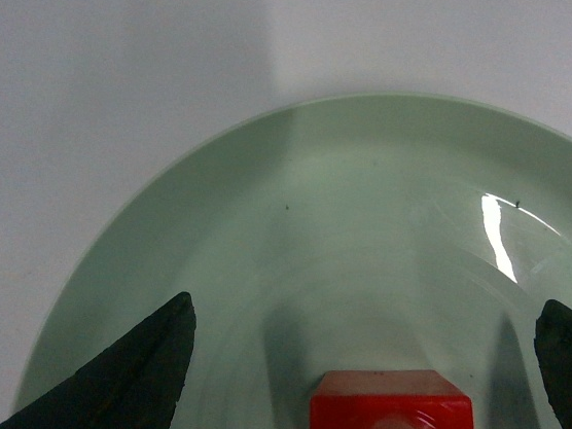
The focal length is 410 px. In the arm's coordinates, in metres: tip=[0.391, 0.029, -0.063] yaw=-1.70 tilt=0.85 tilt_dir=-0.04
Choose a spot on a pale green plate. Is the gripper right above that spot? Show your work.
Pale green plate: pixel (403, 187)
Where the gripper would land: (364, 315)
Gap right in the picture ≈ 0.012 m
Gap up in the picture ≈ 0.038 m
Picture right, in the arm's axes = (cos(yaw), sin(yaw)) = (cos(-1.70), sin(-1.70)) = (-0.129, -0.992)
Picture up, in the arm's axes = (-sin(yaw), cos(yaw)) = (0.992, -0.129)
Move = gap right × picture right + gap up × picture up = 0.012 × (-0.129, -0.992) + 0.038 × (0.992, -0.129) = (0.036, -0.017) m
Target = tip + move = (0.391, 0.029) + (0.036, -0.017) = (0.427, 0.012) m
Length of the move = √(0.036² + (-0.017)²) = 0.040 m
Lined up (within 0.02 m)? 0.040 ≥ 0.02, so no
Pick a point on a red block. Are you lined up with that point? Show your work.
Red block: pixel (392, 413)
Where the gripper would land: (364, 315)
Gap right in the picture ≈ 0.006 m
Gap up in the picture ≈ -0.022 m
Picture right, in the arm's axes = (cos(yaw), sin(yaw)) = (cos(-1.70), sin(-1.70)) = (-0.129, -0.992)
Picture up, in the arm's axes = (-sin(yaw), cos(yaw)) = (0.992, -0.129)
Move = gap right × picture right + gap up × picture up = 0.006 × (-0.129, -0.992) + (-0.022) × (0.992, -0.129) = (-0.023, -0.003) m
Target = tip + move = (0.391, 0.029) + (-0.023, -0.003) = (0.368, 0.026) m
Length of the move = √((-0.023)² + (-0.003)²) = 0.023 m
Lined up (within 0.02 m)? 0.023 ≥ 0.02, so no
